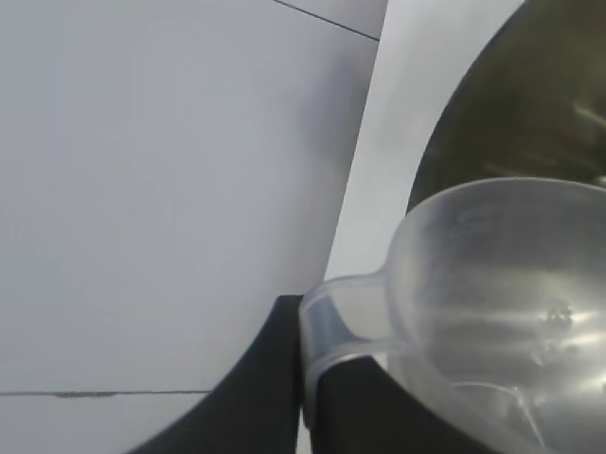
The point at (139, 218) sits 42 cm from the camera.
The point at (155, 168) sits 42 cm from the camera.
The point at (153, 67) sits 41 cm from the camera.
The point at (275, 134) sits 48 cm from the camera.
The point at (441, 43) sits 36 cm from the camera.
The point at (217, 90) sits 44 cm from the camera.
